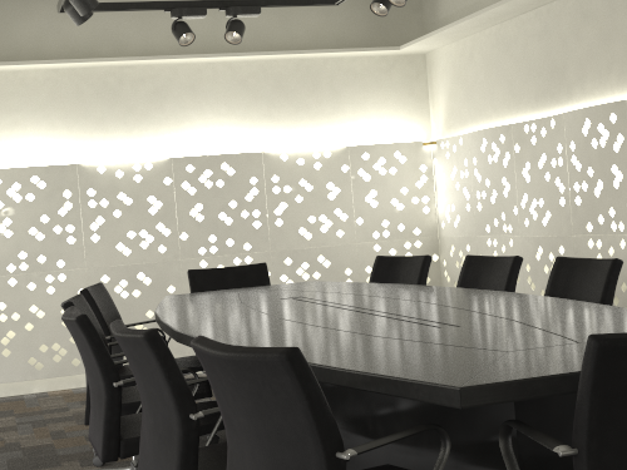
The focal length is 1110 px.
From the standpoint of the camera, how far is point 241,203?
7205mm

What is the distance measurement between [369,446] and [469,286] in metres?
2.71

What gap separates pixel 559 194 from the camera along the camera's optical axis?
5.98 metres

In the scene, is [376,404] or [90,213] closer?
[376,404]

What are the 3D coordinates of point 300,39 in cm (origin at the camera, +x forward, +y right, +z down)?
(747, -9, -131)

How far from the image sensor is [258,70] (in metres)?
7.38

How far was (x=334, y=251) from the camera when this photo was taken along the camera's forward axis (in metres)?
7.37

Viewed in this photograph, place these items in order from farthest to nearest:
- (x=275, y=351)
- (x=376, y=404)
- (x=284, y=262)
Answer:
(x=284, y=262) → (x=376, y=404) → (x=275, y=351)

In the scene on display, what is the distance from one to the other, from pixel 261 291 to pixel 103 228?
2197 millimetres

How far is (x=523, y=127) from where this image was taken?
634 cm

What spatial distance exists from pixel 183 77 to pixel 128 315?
1.59m

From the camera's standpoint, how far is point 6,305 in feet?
22.3

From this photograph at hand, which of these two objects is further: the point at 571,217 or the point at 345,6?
the point at 345,6

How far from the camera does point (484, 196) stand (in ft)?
23.1

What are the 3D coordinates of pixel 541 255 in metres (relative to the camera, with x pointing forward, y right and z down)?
(6.21, 1.27, 0.11)

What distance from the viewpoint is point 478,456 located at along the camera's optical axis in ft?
8.33

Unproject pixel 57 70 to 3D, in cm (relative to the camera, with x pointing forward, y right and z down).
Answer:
(700, -161, -103)

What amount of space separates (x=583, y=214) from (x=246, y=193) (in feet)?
7.65

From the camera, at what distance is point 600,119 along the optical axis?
5.51 meters

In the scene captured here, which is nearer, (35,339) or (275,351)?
(275,351)

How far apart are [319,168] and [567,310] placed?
14.4ft

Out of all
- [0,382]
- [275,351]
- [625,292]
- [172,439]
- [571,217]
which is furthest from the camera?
[0,382]

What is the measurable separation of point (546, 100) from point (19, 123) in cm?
322
